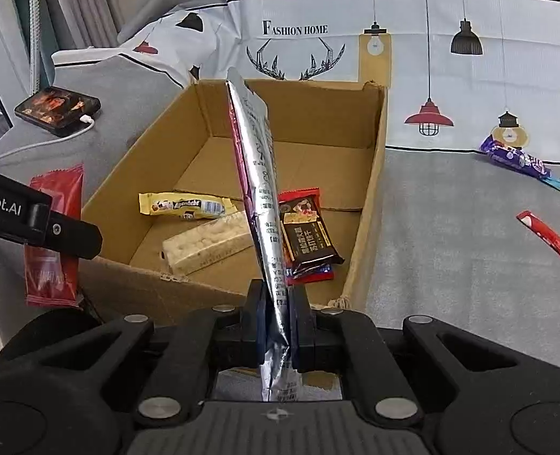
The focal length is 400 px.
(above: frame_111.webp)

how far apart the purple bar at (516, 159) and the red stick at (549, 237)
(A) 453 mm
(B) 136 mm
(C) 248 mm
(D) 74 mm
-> B
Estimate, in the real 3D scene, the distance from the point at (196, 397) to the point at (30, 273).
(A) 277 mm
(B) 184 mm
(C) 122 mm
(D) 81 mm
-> B
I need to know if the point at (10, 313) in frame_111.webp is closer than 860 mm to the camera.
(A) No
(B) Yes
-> B
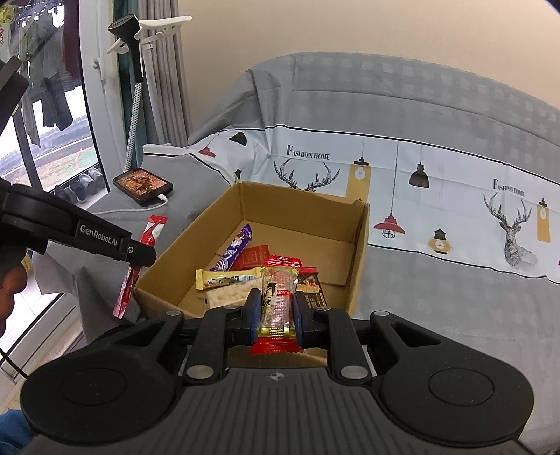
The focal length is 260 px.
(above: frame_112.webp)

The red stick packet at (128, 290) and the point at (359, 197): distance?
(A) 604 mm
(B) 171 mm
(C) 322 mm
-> A
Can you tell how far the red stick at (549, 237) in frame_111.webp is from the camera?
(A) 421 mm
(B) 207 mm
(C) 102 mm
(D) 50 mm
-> A
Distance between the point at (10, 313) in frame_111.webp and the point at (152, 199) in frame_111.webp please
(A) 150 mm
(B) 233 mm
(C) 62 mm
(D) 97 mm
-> B
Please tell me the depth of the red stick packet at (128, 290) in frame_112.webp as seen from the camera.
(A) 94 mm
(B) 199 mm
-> B
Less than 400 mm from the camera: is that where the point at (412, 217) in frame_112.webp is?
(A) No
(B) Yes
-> A
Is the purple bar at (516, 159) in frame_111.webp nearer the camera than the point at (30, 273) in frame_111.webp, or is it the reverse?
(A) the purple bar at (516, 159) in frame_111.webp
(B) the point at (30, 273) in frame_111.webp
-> B
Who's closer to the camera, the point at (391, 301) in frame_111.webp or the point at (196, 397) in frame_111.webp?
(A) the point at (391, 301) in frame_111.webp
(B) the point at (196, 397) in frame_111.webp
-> B
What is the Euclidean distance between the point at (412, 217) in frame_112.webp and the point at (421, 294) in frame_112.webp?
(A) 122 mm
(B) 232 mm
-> B
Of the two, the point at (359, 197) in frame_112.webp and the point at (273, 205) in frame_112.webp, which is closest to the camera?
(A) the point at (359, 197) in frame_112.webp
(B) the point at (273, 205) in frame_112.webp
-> B
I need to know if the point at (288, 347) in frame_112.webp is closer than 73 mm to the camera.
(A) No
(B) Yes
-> A
